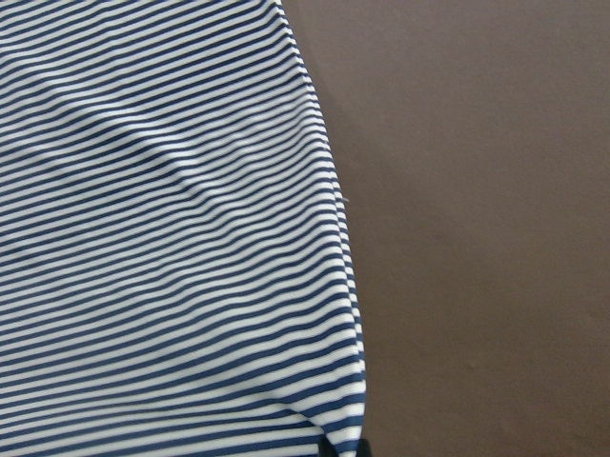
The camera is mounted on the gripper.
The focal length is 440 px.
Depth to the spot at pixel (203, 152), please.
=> 271 mm
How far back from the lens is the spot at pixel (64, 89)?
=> 287 mm
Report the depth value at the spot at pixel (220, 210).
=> 257 mm
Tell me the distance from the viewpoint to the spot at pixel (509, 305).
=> 237 mm
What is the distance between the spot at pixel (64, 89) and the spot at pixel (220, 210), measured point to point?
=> 138 mm
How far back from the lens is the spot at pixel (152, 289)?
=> 247 mm
